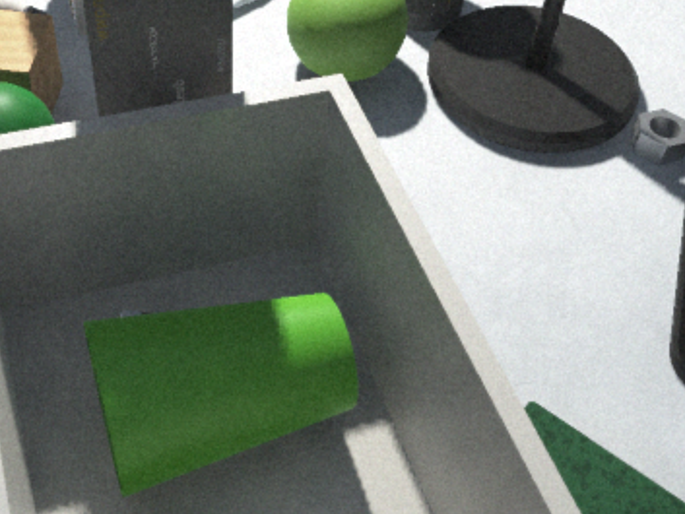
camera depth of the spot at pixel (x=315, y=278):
555 millimetres.
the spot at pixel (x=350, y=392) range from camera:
452 millimetres.
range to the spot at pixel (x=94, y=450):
473 millimetres.
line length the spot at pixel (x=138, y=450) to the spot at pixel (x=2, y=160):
148 millimetres.
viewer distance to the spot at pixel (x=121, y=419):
406 millimetres.
